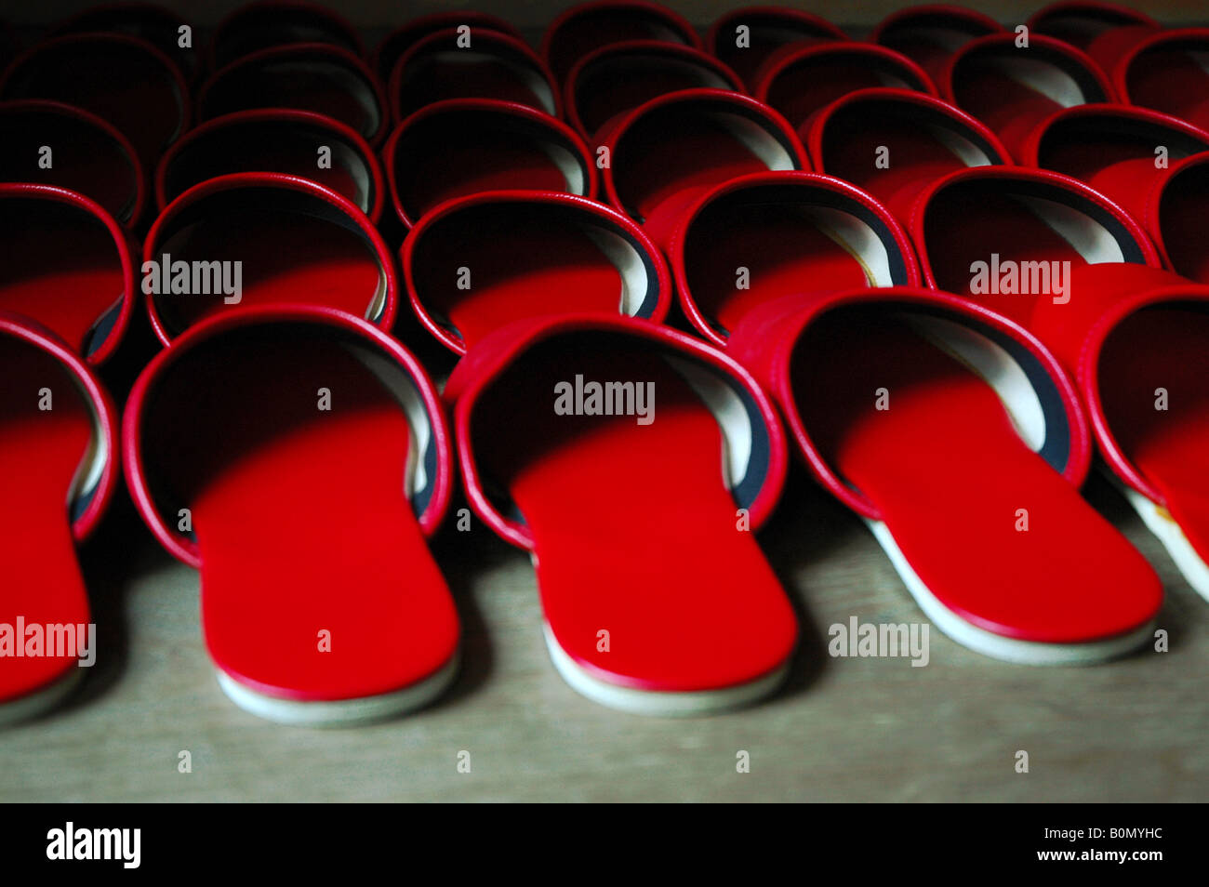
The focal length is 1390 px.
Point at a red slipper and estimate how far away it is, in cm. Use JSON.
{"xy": [956, 466], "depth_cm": 41.0}
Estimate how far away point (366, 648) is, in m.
0.336
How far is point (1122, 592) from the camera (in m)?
0.365
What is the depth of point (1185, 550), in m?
0.391
